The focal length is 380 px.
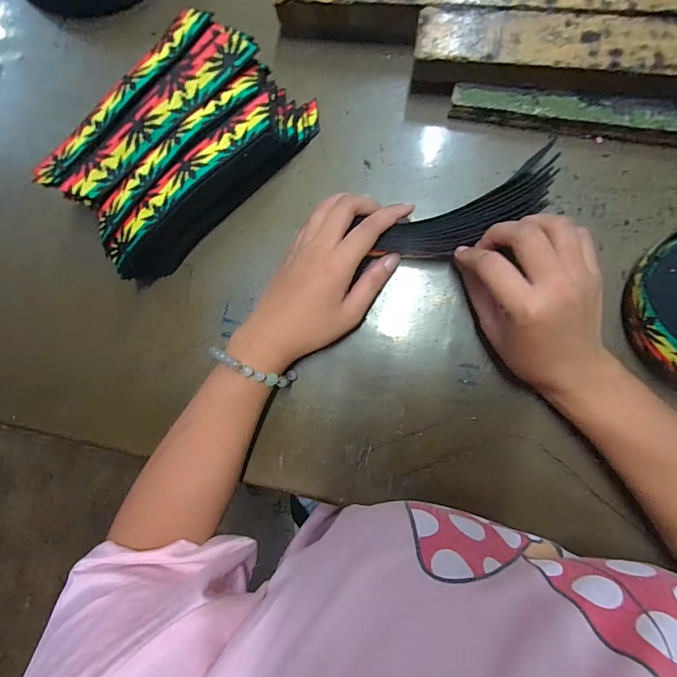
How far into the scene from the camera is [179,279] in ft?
1.124

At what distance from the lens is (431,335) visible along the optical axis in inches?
12.42

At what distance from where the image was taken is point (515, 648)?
162 mm

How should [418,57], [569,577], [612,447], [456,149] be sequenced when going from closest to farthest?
[569,577], [612,447], [418,57], [456,149]

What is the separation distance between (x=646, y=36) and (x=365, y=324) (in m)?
0.273

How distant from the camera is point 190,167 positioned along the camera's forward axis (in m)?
0.287

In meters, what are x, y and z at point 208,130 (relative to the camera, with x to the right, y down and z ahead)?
(-0.097, -0.154, 0.288)

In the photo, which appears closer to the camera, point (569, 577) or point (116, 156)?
point (569, 577)

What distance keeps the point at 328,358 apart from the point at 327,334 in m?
0.039

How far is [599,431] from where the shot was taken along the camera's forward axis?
0.263 meters

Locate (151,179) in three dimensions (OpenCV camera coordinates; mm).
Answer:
(-140, -118, 288)

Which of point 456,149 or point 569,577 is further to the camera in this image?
point 456,149

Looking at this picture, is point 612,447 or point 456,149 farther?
point 456,149

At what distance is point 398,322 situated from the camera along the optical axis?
0.320 meters

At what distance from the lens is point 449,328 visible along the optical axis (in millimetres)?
314

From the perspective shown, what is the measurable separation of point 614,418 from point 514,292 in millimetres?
111

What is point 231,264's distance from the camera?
33.7 centimetres

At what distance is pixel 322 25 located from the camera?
1.043ft

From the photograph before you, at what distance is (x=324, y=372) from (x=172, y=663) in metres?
0.207

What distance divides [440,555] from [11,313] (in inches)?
23.30

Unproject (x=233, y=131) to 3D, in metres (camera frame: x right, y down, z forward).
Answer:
(-0.078, -0.153, 0.287)

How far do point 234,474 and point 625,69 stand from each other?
40.5cm

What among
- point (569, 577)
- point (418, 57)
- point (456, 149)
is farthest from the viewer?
point (456, 149)
